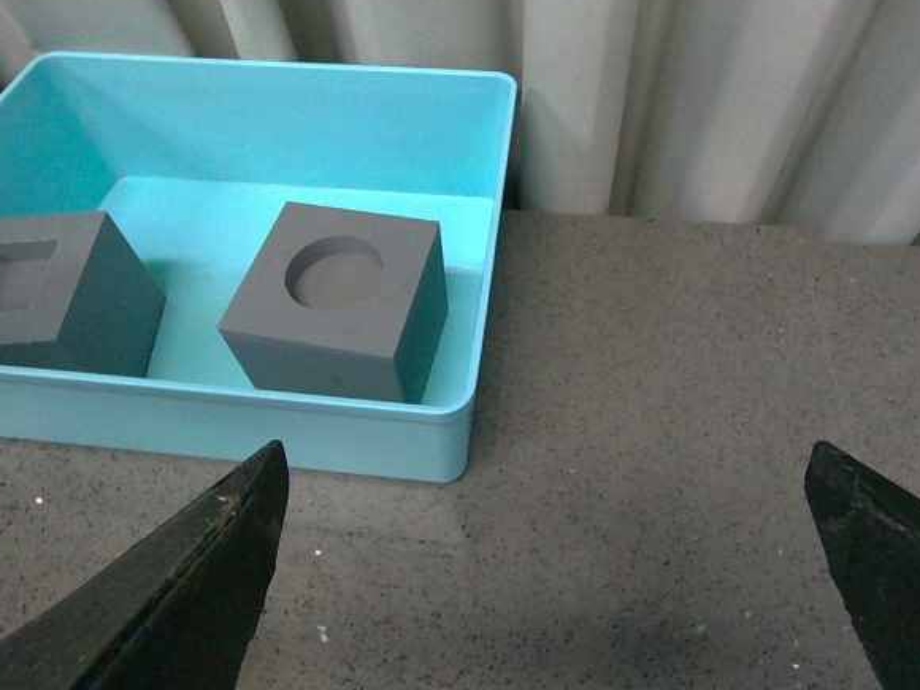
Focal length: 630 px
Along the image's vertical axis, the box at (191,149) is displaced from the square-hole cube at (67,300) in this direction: up.
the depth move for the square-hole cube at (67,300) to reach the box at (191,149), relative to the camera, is farther
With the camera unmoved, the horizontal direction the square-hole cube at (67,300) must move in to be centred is right.
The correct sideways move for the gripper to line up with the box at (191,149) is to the left.
